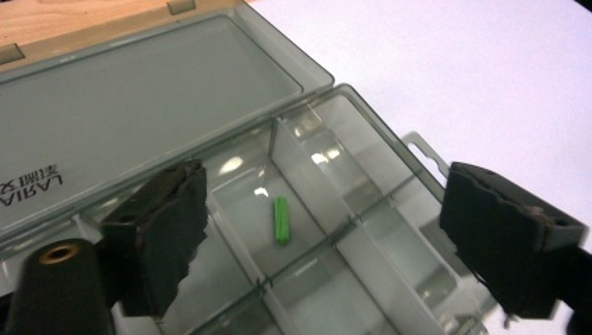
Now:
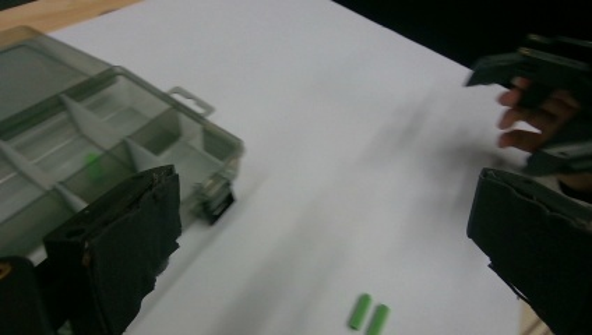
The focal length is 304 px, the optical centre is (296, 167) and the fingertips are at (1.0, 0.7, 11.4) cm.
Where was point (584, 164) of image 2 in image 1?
out of view
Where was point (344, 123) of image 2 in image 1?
out of view
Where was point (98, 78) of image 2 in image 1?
[315, 94]
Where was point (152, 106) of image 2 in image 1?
[381, 158]
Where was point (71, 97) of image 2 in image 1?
[284, 119]
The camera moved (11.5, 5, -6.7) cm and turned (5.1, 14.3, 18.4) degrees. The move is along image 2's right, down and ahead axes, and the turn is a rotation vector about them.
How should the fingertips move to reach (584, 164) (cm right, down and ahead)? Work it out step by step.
Same point in image 1: out of view, so can't triangulate
Depth by eye: about 18.8 cm
Right of the camera: about 18.0 cm
Down from the camera: about -0.2 cm
Offset = (right, down, depth) - fingertips = (18.0, -0.2, 18.8) - (1.0, 0.7, 11.4) = (17.0, -0.9, 7.4) cm
Between the fingers? no
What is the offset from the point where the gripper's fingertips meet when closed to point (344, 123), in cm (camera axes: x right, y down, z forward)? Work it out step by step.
Same point in image 1: out of view, so can't triangulate
Depth by eye: about 31.3 cm
Right of the camera = (x - centre x) * depth / focal length = (344 - 296) * 31.3 / 304 = 4.9 cm
Down from the camera = (y - centre y) * depth / focal length = (123 - 167) * 31.3 / 304 = -4.5 cm
Offset = (right, down, depth) - fingertips = (4.9, -4.5, 31.3) - (1.0, 0.7, 11.4) = (3.9, -5.2, 19.9) cm
Between the fingers? no
